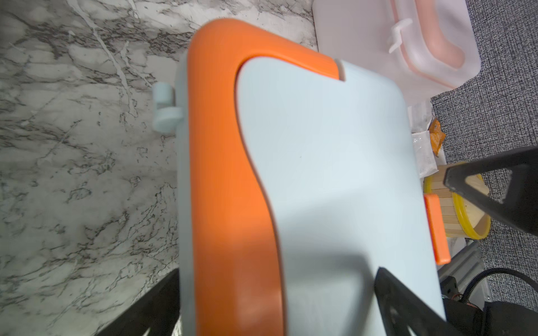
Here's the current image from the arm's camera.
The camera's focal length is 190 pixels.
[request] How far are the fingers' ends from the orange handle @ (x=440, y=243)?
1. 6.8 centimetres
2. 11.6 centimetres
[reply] 2
